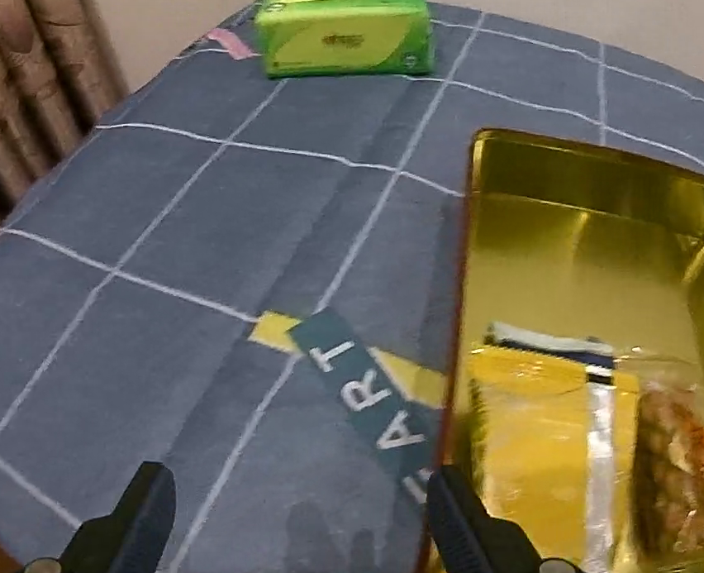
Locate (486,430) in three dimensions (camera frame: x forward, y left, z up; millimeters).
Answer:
(170, -48, -49)

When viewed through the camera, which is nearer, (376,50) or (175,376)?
(175,376)

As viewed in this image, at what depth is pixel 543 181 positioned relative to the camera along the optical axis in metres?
0.275

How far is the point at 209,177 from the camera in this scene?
0.317m

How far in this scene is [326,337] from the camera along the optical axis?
9.26 inches

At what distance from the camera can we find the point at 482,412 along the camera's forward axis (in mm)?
175

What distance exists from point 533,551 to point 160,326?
214 millimetres

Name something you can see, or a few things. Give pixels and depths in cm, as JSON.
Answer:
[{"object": "blue checked tablecloth", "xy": [160, 293], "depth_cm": 25.8}, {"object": "green tissue pack", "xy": [346, 26], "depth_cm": 35.3}, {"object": "yellow snack pouch", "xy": [540, 425], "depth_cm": 17.1}]

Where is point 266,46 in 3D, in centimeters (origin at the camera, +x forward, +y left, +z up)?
(36.8, 6.3, 19.2)

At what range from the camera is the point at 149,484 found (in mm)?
91

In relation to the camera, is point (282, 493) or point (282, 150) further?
point (282, 150)

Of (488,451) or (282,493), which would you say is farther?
(282,493)

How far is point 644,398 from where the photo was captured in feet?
0.623

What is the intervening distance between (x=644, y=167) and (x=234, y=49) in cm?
36.2

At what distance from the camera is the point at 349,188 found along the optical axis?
29.9cm

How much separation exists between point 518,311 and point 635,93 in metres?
0.288

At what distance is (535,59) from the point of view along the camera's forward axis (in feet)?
1.333

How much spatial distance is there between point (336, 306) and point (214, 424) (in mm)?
81
